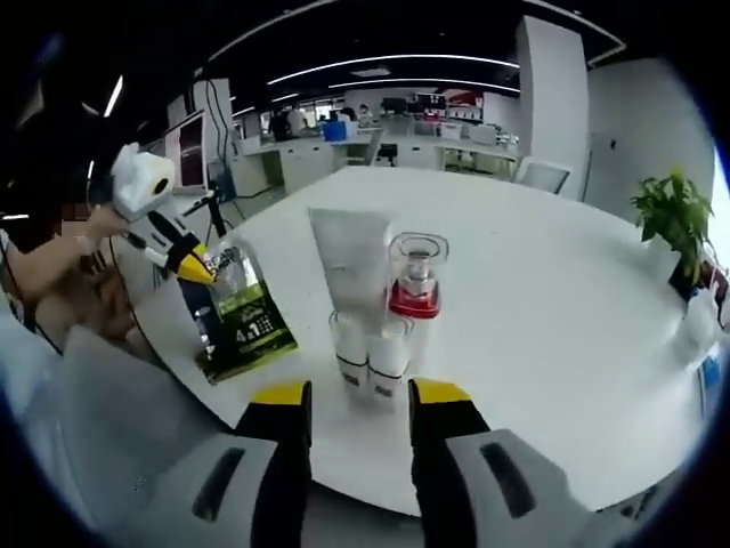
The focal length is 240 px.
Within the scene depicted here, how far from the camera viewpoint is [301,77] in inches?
154.15

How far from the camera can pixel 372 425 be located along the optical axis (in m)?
0.204

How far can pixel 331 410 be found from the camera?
8.64 inches

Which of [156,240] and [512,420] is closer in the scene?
[512,420]

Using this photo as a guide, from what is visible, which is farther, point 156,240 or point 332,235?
point 156,240

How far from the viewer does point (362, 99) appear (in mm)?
4401

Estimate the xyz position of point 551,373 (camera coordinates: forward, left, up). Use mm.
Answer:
(211, -235, -123)

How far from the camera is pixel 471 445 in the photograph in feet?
0.169

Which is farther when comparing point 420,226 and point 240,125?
point 240,125

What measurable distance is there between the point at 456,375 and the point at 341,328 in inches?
6.30

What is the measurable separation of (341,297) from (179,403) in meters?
0.269

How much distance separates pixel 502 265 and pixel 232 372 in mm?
472

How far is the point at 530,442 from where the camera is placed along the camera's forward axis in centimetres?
15.4

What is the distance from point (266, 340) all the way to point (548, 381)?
0.352 meters

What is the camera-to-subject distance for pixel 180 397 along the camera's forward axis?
220 mm

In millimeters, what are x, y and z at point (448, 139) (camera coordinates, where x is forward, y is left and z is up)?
(2356, -1007, 1563)

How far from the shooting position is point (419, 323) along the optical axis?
16.6cm

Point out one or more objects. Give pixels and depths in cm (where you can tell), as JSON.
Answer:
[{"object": "potted plant", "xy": [673, 217]}, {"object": "clear bottle", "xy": [416, 285]}, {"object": "counter", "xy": [548, 297], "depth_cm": 31.6}, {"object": "grey tube", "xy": [351, 285], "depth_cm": 17.9}]
